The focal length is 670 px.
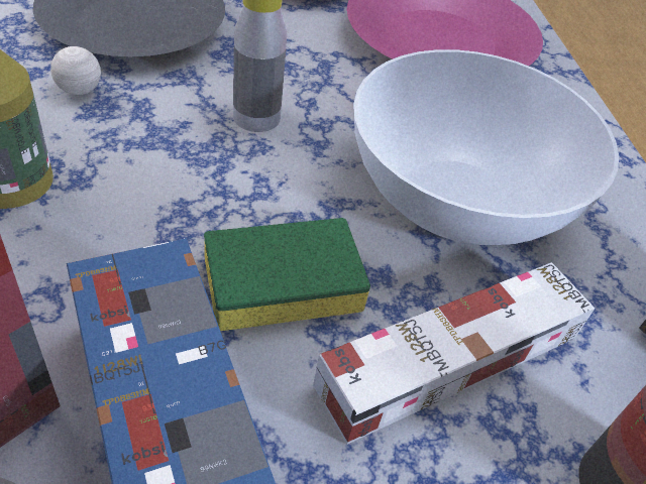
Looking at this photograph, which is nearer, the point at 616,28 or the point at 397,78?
the point at 397,78

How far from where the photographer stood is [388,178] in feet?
1.516

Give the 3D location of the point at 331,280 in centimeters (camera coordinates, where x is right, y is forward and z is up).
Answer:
(0.6, 44.4, -2.6)

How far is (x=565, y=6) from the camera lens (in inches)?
104.50

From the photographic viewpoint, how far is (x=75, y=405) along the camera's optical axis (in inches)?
15.56

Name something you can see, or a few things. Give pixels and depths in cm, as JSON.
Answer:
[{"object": "plate", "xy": [447, 27], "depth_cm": 73.8}, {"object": "box", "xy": [447, 350], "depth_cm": 40.7}, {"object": "bowl", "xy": [481, 145], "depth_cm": 58.8}, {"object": "ball", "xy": [76, 71], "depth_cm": 56.3}]

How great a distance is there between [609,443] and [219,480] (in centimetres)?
21.3

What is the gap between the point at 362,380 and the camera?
386mm

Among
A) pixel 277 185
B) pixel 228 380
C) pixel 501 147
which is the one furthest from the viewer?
pixel 501 147

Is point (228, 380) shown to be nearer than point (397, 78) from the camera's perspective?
Yes

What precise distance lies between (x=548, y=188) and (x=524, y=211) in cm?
2.9

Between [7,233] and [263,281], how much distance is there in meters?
0.192

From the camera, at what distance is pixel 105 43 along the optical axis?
644mm

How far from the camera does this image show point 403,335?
0.411m

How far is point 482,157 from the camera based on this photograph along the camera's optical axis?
585mm

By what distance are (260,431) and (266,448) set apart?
0.44 inches

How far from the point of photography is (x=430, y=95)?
58.1 centimetres

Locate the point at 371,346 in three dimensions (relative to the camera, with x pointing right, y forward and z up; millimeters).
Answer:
(29, 402, -62)
